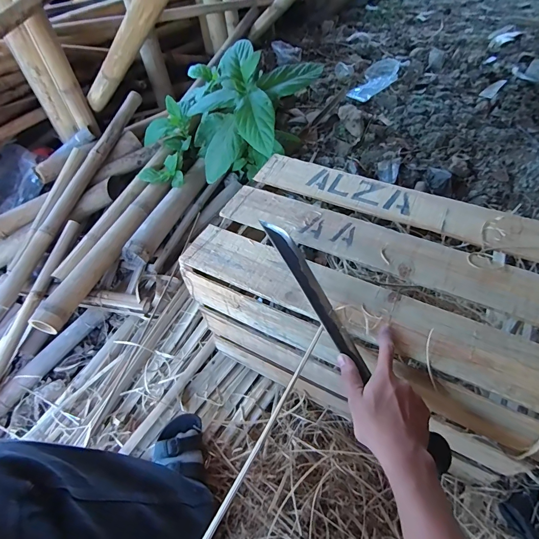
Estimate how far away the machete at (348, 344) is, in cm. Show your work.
Endpoints: (261, 222), (447, 468)
Actual size ≈ 42.6 cm
Size in pixels = sqrt((447 - 261)^2 + (468 - 222)^2) = 308 px
Focal length ≈ 340 px
Distance from the camera = focal length * actual size / size in pixels = 340 * 42.6 / 308 = 47.0 cm
